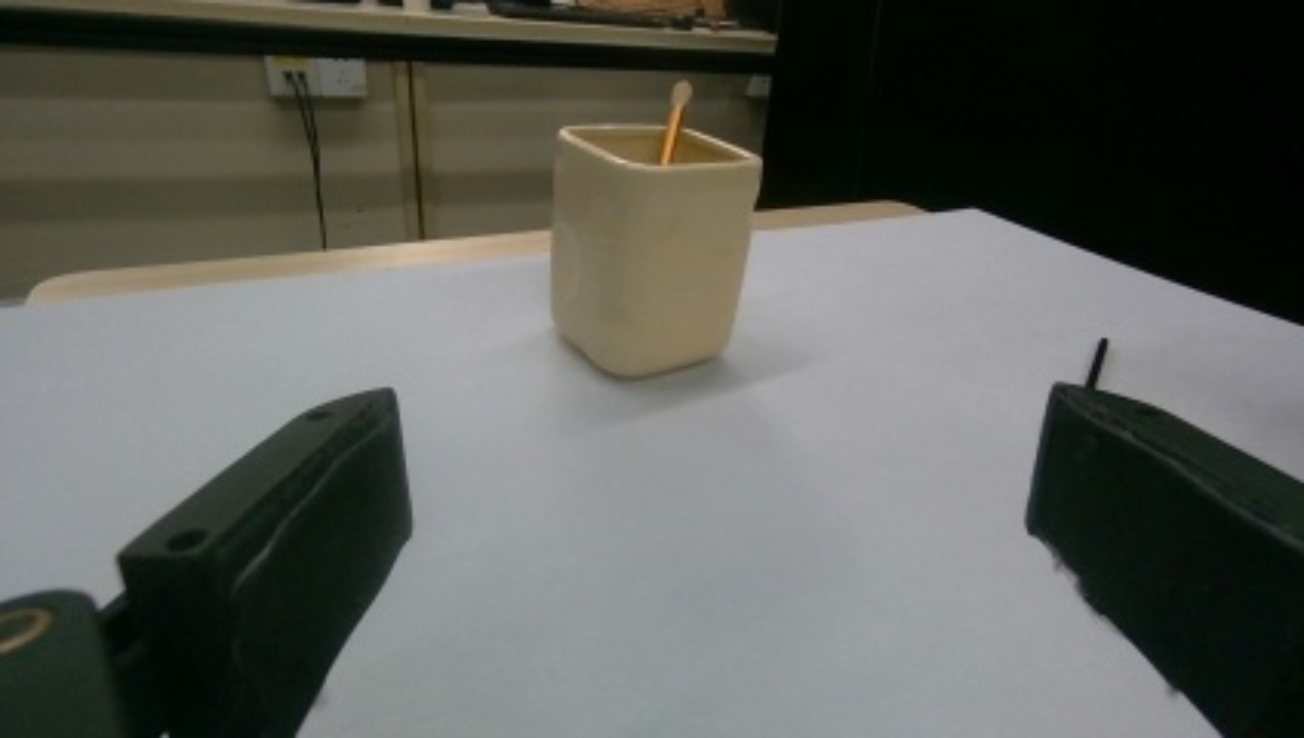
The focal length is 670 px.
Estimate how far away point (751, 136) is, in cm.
192.7
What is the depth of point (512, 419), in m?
0.30
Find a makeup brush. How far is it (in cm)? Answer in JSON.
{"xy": [681, 93], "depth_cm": 36.0}
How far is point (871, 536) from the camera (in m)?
0.26
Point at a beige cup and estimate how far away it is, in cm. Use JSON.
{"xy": [650, 219], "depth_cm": 29.2}
